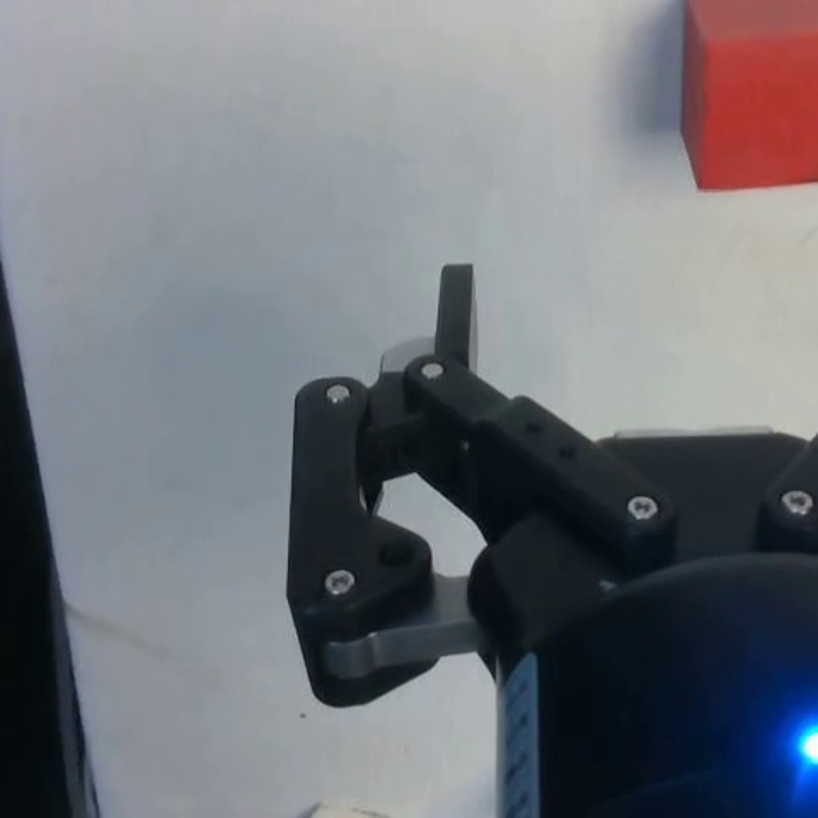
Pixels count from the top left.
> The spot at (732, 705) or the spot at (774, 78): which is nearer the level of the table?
It's the spot at (774, 78).
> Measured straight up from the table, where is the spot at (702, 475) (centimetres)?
It's 24.9 cm up.
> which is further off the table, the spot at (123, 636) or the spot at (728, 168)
The spot at (728, 168) is higher.
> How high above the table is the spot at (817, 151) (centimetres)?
It's 5.3 cm up.
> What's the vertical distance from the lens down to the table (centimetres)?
It's 36.0 cm up.
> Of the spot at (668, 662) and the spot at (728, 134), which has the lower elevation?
The spot at (728, 134) is lower.
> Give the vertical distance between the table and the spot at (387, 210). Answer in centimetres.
Its height is 0.0 cm.
